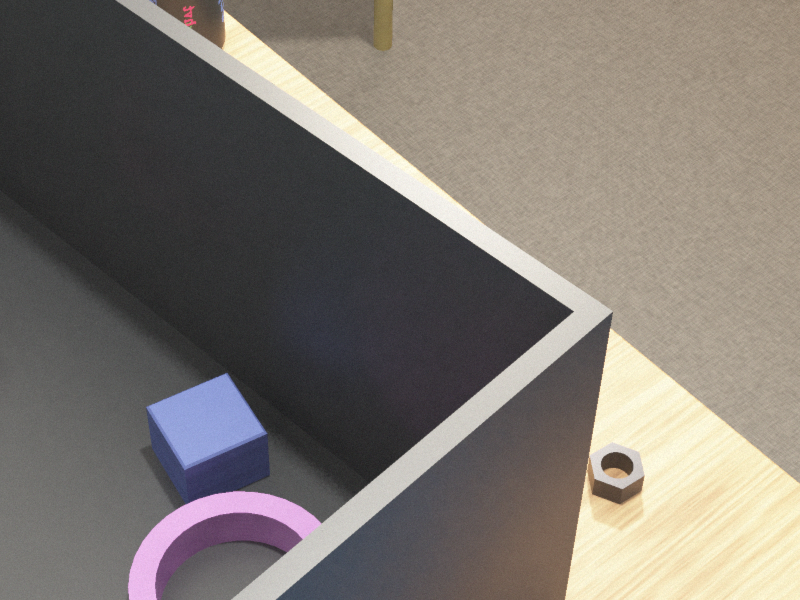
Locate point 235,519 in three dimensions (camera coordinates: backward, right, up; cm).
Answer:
(-82.9, -8.0, -10.7)

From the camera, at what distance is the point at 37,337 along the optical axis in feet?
3.046

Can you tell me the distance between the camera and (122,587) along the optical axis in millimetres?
824

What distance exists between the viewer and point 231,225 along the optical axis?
0.820 metres

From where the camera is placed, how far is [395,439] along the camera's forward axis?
2.694 ft

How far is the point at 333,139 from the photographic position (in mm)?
720

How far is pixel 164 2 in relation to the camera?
103.0cm

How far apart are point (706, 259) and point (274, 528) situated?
5.063 feet

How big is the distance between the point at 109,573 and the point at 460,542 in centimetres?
23.3

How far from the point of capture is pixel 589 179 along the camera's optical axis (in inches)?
94.03

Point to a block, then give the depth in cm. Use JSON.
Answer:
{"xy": [208, 439], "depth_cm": 83.8}

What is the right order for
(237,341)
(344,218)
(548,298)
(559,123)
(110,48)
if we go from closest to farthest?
(548,298) < (344,218) < (110,48) < (237,341) < (559,123)

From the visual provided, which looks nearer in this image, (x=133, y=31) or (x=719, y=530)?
(x=133, y=31)

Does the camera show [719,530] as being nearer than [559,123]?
Yes

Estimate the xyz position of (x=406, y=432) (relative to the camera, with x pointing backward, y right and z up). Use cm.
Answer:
(-80.9, 0.3, -6.3)

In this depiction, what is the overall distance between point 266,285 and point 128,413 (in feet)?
0.399

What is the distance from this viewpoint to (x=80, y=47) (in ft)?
2.723

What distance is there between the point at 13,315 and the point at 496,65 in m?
1.687
